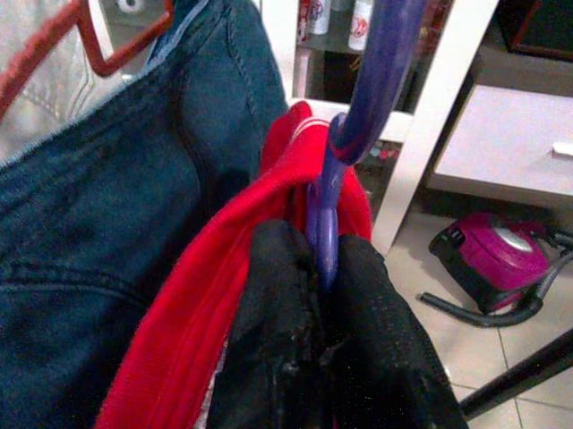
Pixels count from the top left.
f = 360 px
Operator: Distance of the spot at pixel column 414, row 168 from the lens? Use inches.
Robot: 32.1
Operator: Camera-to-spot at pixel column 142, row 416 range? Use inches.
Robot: 4.1
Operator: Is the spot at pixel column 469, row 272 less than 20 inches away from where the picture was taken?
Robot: no
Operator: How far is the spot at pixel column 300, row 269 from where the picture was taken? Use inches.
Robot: 2.8
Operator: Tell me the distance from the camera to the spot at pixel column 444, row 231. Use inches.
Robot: 39.2
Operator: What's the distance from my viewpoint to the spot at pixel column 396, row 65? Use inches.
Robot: 2.1
